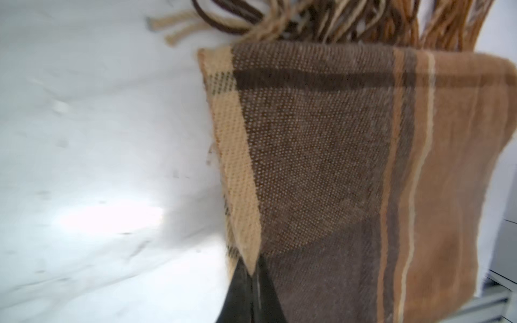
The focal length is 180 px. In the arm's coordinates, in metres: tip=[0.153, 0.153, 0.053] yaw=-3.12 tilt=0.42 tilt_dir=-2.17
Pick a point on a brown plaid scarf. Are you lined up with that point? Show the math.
Brown plaid scarf: at (361, 137)
Where the gripper would land: (241, 227)
Gap right in the image ≈ 0.064 m
Gap up in the image ≈ 0.062 m
Image right, in the arm's axes = (cos(yaw), sin(yaw)) = (cos(-3.12), sin(-3.12)) = (-1.000, -0.022)
Image up, in the arm's axes = (-sin(yaw), cos(yaw)) = (0.022, -1.000)
Move = gap right · image right + gap up · image up = 0.064 · (-1.000, -0.022) + 0.062 · (0.022, -1.000) = (-0.063, -0.063) m
Target = tip + move = (0.153, 0.153) + (-0.063, -0.063) = (0.090, 0.090) m
Length of the move = √((-0.063)² + (-0.063)²) = 0.089 m
Lined up (within 0.02 m)? 0.089 ≥ 0.02, so no
